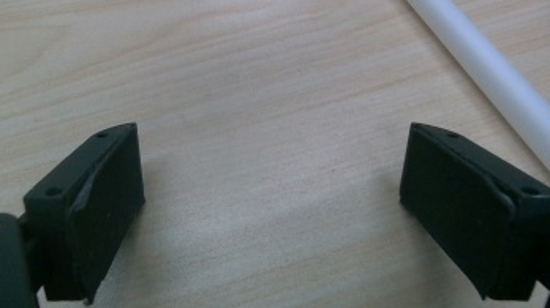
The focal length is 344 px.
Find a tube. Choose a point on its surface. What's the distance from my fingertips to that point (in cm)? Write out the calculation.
Where the fingertips would meet: at (268, 144), depth ≈ 11.4 cm
Tube: at (473, 51), depth ≈ 13.1 cm
Forward = object depth - fingertip depth = 13.1 - 11.4 = 1.7 cm
Right of the fingertips ≈ 8.1 cm
Down from the fingertips ≈ -3.5 cm
Straight-line distance = √(forward² + right² + down²) = √(1.7² + 8.1² + (-3.5)²) = 9.0 cm
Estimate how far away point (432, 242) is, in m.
0.099
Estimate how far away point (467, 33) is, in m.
0.134
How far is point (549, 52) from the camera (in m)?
0.135
